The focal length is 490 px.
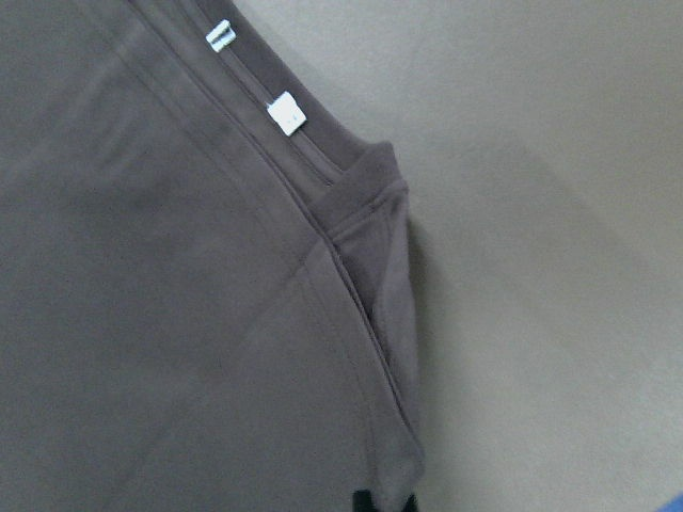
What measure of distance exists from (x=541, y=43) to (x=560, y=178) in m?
0.062

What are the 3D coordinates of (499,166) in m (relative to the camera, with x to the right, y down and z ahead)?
(0.072, -0.040, 0.225)

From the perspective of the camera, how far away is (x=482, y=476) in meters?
0.226

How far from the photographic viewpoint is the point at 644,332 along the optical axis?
21.7 cm

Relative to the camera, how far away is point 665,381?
21.6 cm

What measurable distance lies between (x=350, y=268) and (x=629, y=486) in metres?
0.157

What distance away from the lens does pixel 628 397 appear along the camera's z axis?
21.8 cm

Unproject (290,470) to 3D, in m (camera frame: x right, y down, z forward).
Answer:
(-0.024, 0.101, 0.230)

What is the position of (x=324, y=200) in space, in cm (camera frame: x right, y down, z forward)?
(-0.8, -2.5, 23.0)

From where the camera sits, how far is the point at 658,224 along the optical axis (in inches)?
8.53

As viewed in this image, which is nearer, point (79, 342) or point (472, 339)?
point (472, 339)

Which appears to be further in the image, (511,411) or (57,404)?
(57,404)

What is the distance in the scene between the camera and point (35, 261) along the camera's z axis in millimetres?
255

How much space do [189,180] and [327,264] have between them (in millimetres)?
83

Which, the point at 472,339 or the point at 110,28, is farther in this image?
the point at 110,28

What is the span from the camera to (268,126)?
237 millimetres

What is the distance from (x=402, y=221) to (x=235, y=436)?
0.130m

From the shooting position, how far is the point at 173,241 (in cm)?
24.9

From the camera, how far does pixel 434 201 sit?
229 millimetres

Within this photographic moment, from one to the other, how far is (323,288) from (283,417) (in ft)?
0.210

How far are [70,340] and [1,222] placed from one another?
0.071 metres
